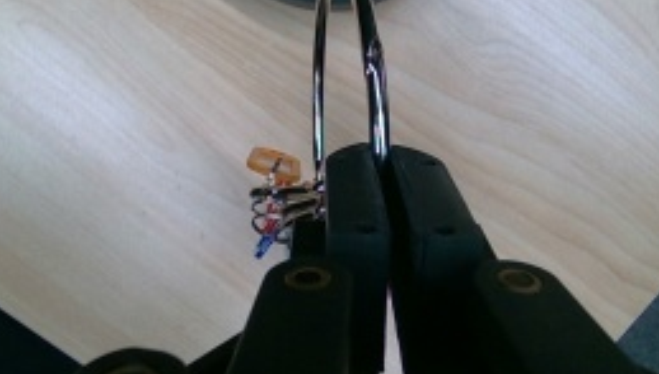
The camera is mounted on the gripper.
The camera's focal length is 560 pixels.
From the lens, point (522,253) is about 0.323 metres away.
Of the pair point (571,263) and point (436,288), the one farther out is point (571,263).
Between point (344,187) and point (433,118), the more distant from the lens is point (433,118).
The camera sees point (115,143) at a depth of 0.303 metres.
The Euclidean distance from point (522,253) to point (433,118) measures 0.096 metres.
